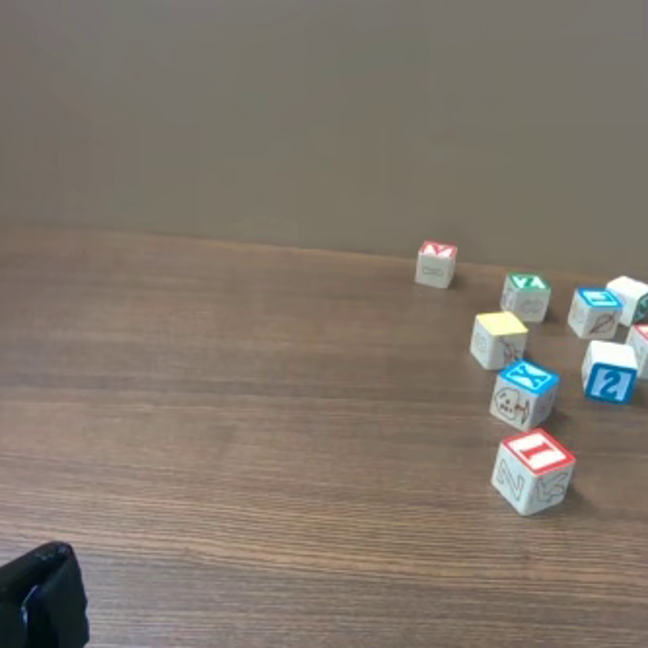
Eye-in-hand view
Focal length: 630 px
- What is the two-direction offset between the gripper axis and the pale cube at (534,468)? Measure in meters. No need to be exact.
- It's 0.07 meters right and 0.12 meters down.
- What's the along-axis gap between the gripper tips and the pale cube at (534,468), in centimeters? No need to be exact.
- Still 19 centimeters.
